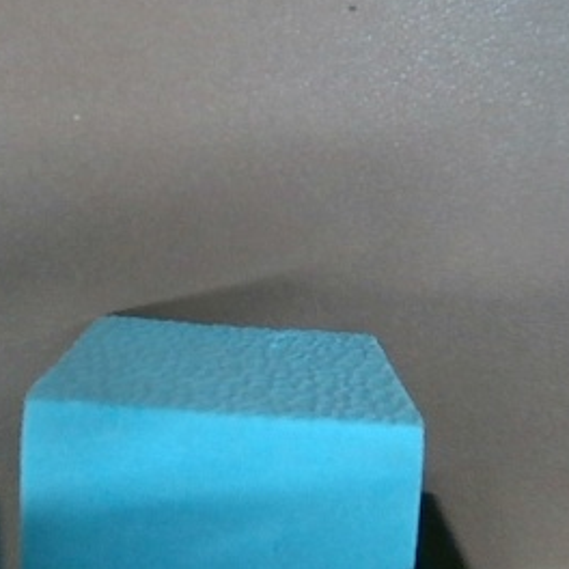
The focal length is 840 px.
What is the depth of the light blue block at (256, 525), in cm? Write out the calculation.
Actual span ~ 5.8 cm
Opposite edges: (23, 521), (415, 528)
Apparent span = sqrt((415 - 23)**2 + (528 - 521)**2) = 392 px
Distance = focal length * actual span / apparent span = 840 * 5.8 / 392 = 12.4 cm
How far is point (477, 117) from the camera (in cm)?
17.7
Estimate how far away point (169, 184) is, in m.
0.18
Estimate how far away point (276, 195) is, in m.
0.18
